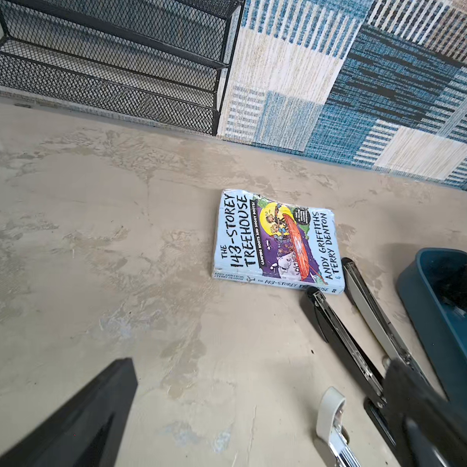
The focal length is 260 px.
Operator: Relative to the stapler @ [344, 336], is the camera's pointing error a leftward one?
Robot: yes
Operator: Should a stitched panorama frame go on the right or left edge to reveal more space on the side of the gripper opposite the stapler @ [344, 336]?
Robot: left
